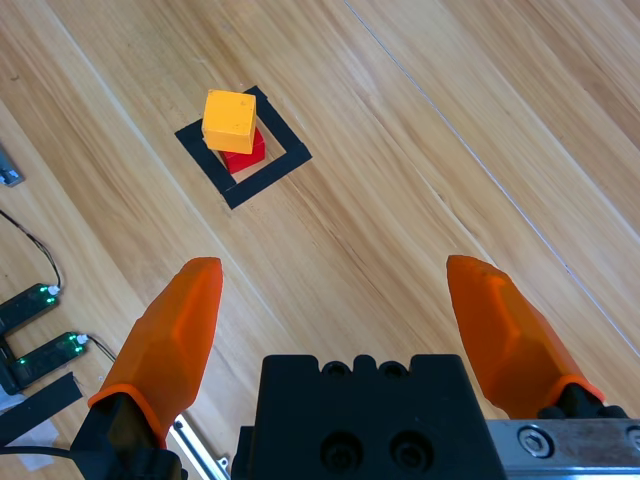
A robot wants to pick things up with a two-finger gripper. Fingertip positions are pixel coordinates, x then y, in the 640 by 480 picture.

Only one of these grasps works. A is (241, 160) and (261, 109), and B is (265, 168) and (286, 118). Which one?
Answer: A

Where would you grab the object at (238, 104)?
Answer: [[197, 125], [266, 135]]

